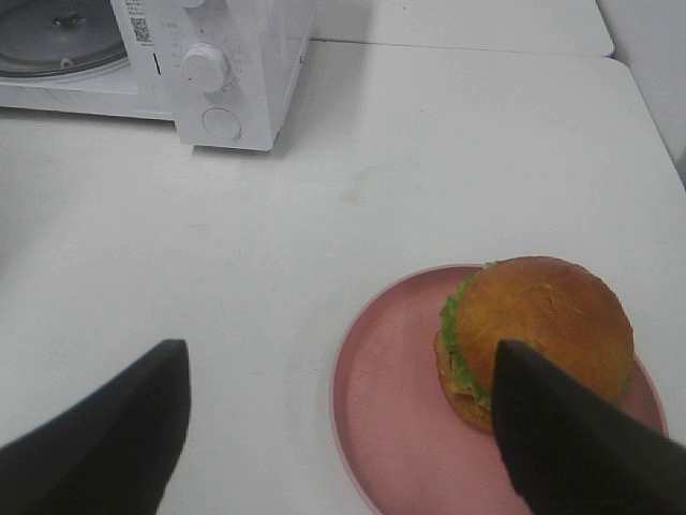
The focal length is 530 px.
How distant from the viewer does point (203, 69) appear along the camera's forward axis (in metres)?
0.45

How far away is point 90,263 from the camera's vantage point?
1.473ft

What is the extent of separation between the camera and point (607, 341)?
11.02 inches

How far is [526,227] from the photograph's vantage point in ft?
1.56

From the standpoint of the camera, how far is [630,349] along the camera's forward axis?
0.29 meters

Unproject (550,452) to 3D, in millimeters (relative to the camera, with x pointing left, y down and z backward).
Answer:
(-36, 37, -94)

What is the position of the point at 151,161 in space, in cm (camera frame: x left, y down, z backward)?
(19.2, -7.6, -53.8)

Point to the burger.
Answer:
[531, 338]

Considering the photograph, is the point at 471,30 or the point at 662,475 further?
the point at 471,30

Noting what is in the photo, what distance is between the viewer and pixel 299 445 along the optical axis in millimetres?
346

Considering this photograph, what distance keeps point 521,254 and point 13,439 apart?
1.301 ft

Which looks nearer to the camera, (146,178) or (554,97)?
(146,178)

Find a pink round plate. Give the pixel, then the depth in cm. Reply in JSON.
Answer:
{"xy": [397, 402], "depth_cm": 35.5}

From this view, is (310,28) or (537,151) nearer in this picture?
(537,151)

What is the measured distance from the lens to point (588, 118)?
1.926 feet

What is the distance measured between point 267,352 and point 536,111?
15.95 inches

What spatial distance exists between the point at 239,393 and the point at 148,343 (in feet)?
0.27

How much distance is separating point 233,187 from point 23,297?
196 mm

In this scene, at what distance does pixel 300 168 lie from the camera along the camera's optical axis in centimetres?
53.1
